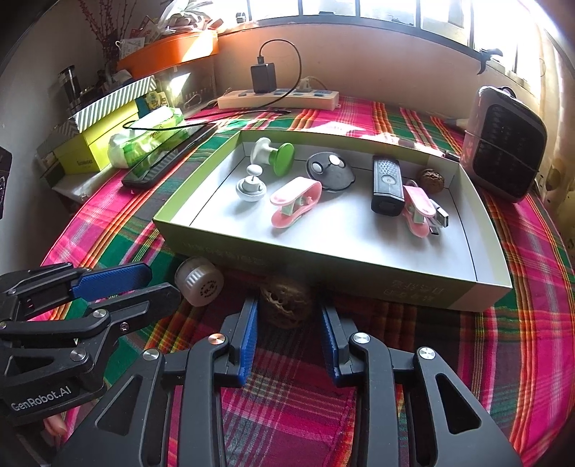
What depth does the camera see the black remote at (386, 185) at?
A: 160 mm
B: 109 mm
A
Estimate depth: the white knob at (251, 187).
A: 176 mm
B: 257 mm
A
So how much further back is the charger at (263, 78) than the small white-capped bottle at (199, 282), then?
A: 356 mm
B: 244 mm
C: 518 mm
B
